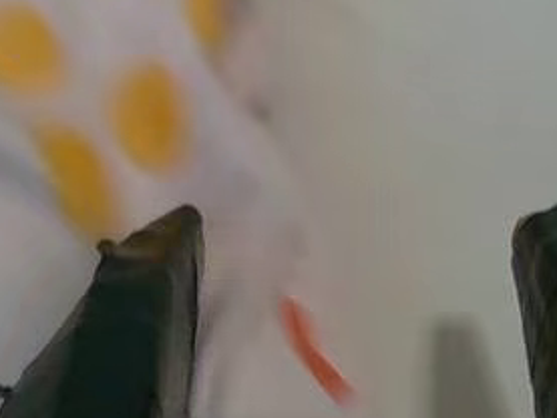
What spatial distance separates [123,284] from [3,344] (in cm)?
1.7

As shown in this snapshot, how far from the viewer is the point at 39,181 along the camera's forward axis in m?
0.10

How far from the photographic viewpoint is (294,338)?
0.11m

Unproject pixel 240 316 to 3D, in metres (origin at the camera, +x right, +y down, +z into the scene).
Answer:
(-0.005, 0.013, 0.104)

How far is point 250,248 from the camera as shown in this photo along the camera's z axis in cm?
11.3

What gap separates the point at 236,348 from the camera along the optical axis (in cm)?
10.2

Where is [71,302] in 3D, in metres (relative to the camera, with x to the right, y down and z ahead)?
(-0.024, 0.011, 0.098)

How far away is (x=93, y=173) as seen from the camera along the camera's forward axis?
10.2cm

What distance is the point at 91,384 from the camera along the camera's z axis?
76 mm

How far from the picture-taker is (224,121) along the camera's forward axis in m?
0.12

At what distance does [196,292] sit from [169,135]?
0.03 metres

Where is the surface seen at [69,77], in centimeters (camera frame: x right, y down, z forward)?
(-3.0, -1.9, 11.6)

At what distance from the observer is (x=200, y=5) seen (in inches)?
4.82

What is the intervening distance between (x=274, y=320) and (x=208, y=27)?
4.6cm

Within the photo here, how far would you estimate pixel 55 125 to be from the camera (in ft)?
0.34
